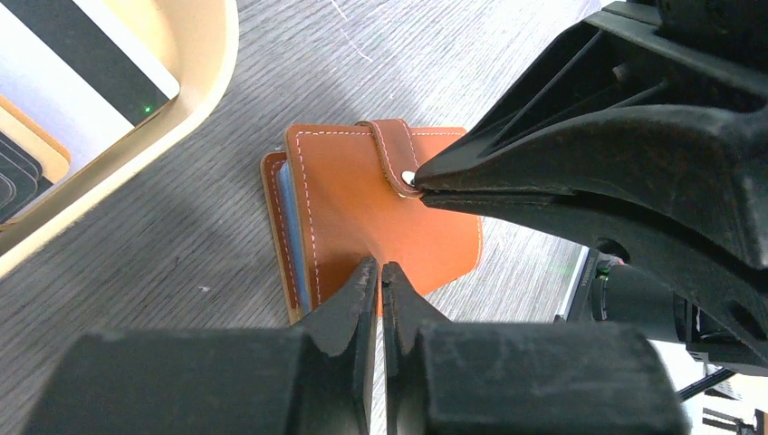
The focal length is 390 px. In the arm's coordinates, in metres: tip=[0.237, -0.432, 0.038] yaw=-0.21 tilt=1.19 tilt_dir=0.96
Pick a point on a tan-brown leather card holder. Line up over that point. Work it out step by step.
Tan-brown leather card holder: at (366, 217)
Spot straight below the gripper: (377, 266)
Gap right in the image ≈ -0.006 m
Gap up in the image ≈ 0.018 m
Image right, in the arm's axes = (cos(yaw), sin(yaw)) = (cos(-0.21), sin(-0.21)) = (0.978, -0.208)
Image up, in the arm's axes = (-sin(yaw), cos(yaw)) = (0.208, 0.978)
Move = gap right · image right + gap up · image up = -0.006 · (0.978, -0.208) + 0.018 · (0.208, 0.978) = (-0.002, 0.019) m
Goal = tip + move = (0.237, -0.432) + (-0.002, 0.019) = (0.235, -0.413) m
Length of the move = √((-0.002)² + 0.019²) = 0.019 m
Already lined up (within 0.02 m)? 0.019 < 0.02, so yes
